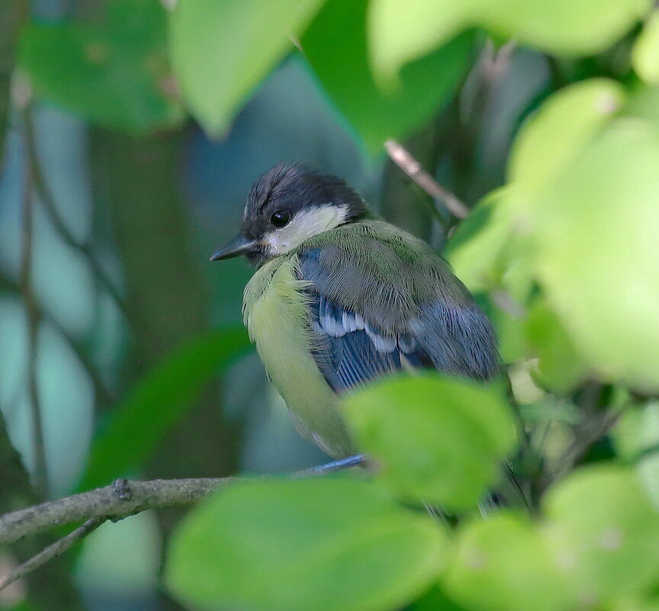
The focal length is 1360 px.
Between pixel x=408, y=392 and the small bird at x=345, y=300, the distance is 17 cm.
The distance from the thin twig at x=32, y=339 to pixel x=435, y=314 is 15 cm.
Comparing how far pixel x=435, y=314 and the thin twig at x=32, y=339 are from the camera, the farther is the thin twig at x=32, y=339.
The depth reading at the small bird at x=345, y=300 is 37 cm.
